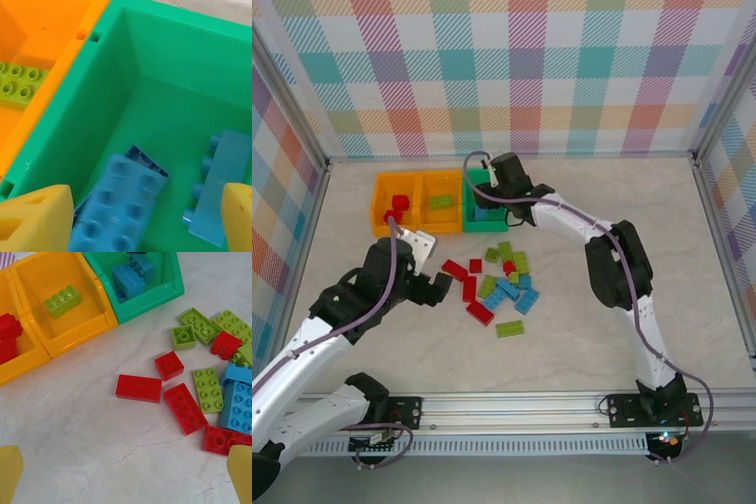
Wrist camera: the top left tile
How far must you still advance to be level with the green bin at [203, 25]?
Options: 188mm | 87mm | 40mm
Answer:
87mm
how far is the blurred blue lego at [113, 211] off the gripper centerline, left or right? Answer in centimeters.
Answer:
Left 1.6cm.
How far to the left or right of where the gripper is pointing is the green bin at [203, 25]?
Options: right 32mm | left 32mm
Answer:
right 32mm
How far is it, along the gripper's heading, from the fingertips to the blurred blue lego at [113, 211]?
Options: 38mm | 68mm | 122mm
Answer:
38mm
